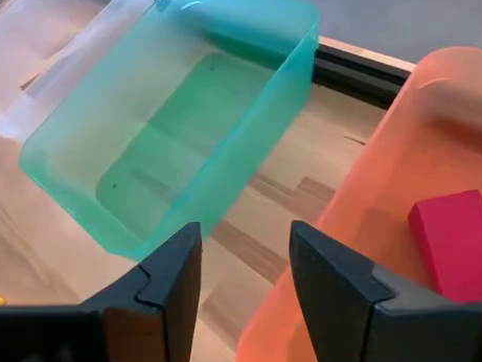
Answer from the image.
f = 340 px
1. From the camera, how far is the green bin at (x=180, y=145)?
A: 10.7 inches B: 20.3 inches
A
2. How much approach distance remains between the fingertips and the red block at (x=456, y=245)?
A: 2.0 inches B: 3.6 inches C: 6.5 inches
A
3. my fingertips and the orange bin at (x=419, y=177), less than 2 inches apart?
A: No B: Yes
A
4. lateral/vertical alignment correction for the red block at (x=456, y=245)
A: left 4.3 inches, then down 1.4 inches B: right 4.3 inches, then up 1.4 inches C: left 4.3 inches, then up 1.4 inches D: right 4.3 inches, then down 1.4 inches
D
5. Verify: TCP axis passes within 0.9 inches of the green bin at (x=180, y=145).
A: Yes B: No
B
